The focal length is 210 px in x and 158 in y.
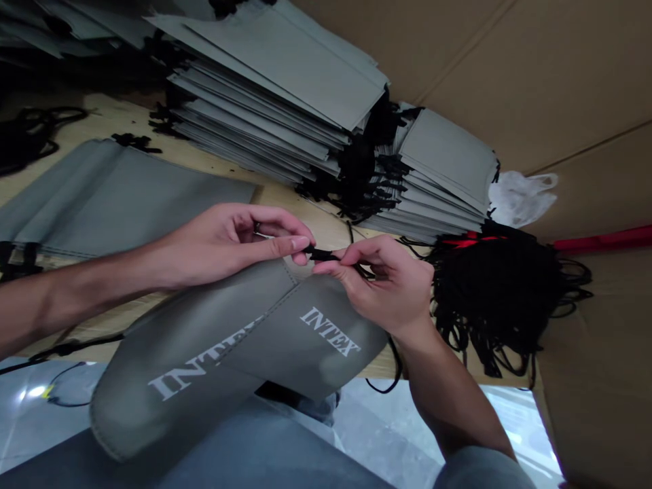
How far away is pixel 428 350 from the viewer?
20.5 centimetres

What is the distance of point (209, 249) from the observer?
140 millimetres

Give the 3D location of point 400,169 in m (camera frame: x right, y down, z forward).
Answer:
(0.106, -0.141, 0.307)

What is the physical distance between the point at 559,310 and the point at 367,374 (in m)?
0.372

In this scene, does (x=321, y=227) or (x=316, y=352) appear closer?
(x=316, y=352)

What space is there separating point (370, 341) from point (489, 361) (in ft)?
0.771

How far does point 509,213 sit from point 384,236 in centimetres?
49.9

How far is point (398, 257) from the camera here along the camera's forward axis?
0.535 ft

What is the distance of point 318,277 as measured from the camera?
0.685ft

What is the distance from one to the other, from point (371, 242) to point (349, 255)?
25 mm

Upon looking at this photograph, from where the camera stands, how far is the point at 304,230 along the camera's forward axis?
0.190m

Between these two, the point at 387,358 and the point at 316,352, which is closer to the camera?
the point at 316,352

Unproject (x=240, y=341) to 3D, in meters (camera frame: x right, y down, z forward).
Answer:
(-0.069, 0.104, 0.167)

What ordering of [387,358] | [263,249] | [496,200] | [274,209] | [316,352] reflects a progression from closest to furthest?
[263,249] < [274,209] < [316,352] < [387,358] < [496,200]

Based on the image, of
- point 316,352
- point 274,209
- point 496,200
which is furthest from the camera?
point 496,200

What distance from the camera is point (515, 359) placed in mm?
360

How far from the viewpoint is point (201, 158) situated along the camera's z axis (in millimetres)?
295

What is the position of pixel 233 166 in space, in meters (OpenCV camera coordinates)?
(-0.138, -0.154, 0.312)

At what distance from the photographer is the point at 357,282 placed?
192 mm

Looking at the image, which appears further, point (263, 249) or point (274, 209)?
point (274, 209)

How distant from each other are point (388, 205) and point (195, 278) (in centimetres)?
26.7

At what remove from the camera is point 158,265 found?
0.137 meters

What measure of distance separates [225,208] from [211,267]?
0.062 meters
